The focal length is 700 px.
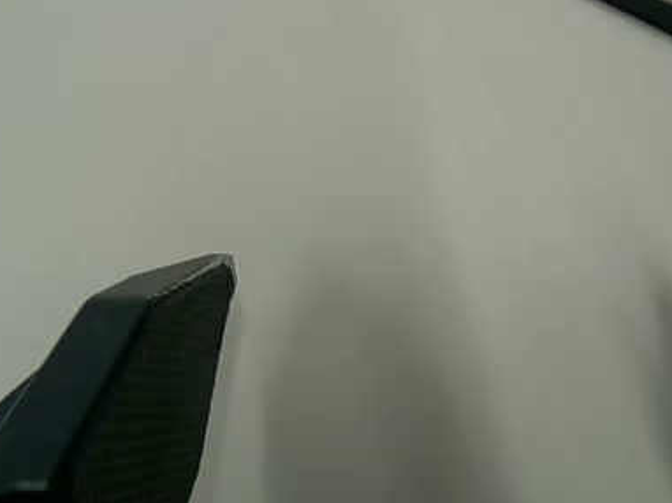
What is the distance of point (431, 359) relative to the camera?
11.7 cm

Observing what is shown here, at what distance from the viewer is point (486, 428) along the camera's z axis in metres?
0.11

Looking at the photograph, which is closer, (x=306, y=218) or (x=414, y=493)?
(x=414, y=493)

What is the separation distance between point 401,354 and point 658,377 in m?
0.04

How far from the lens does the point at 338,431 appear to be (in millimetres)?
113

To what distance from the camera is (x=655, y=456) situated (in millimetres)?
102

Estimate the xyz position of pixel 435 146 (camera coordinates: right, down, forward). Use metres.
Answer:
(0.021, -0.022, 0.143)

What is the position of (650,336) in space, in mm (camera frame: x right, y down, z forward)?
(53, 14, 112)

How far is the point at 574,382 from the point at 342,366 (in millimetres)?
38

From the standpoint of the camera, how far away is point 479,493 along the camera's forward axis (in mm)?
105

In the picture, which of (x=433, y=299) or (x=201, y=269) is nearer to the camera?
(x=201, y=269)

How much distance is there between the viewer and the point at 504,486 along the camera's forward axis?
4.11 inches

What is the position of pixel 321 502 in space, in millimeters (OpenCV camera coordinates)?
(-2, 37, 107)

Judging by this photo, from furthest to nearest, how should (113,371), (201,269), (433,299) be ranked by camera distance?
(433,299) > (201,269) > (113,371)

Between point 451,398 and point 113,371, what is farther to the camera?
point 451,398

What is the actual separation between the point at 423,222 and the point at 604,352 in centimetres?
4.1

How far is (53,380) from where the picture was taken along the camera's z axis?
6.6 cm

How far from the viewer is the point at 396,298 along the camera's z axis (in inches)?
4.91

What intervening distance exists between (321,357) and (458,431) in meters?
0.03

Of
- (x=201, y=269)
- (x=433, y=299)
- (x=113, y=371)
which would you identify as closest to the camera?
(x=113, y=371)

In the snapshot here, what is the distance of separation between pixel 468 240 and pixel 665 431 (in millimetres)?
47

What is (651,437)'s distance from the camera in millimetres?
104

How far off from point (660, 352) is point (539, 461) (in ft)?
0.09
